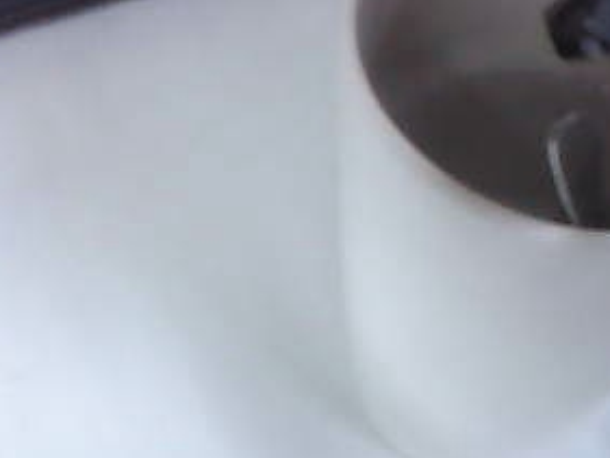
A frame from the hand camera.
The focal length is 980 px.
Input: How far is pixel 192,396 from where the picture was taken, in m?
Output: 0.261 m
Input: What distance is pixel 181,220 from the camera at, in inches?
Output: 11.5 in
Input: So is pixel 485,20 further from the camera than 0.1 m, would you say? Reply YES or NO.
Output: YES
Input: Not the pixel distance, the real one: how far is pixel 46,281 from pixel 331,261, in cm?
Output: 7.8 cm
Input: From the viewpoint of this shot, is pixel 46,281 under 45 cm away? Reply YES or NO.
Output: YES
